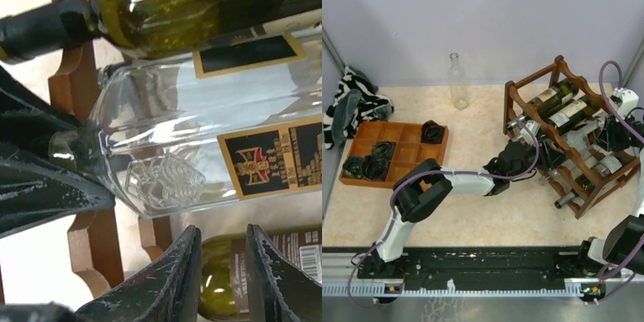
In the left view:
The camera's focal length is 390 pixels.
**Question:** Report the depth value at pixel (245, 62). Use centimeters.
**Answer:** Pixel (245, 62) is at a depth of 16.5 cm.

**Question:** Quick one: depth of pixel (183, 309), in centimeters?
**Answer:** Pixel (183, 309) appears at a camera distance of 9.8 cm.

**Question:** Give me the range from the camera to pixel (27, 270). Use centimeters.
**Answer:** The distance between the lens and pixel (27, 270) is 43.3 cm.

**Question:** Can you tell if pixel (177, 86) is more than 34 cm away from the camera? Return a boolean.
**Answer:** false

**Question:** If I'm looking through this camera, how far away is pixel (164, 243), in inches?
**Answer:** The distance from the camera to pixel (164, 243) is 13.7 in.

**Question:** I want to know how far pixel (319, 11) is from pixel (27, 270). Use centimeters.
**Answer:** Measured in 3D, the distance from pixel (319, 11) to pixel (27, 270) is 38.2 cm.

